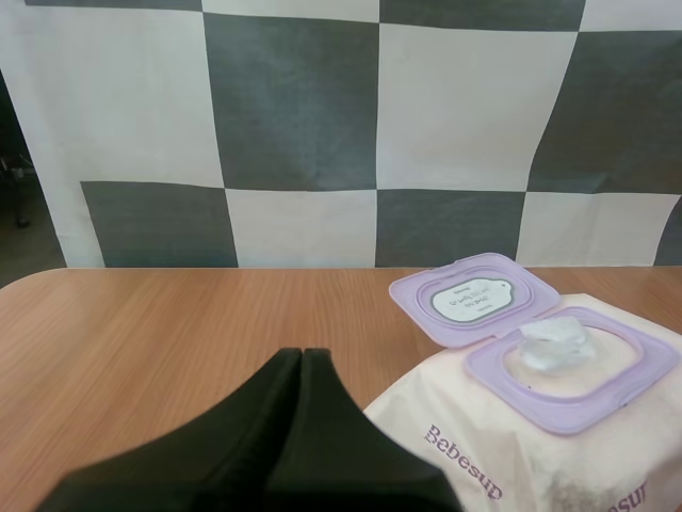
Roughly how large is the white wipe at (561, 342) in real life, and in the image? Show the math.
True size ≈ 4.1 cm
Opposite edges: (520, 352), (589, 336)
Apparent size = √((589 - 520)² + (352 - 336)²) = 71 px
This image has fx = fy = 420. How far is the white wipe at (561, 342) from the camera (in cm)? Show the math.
Depth = focal length × true size / apparent size = 420 × 4.1 / 71 = 24.3 cm
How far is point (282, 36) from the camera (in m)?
0.353
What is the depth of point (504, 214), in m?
0.428
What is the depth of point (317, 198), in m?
0.424
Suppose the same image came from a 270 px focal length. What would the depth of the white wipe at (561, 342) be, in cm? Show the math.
Depth = focal length × true size / apparent size = 270 × 4.1 / 71 = 15.6 cm
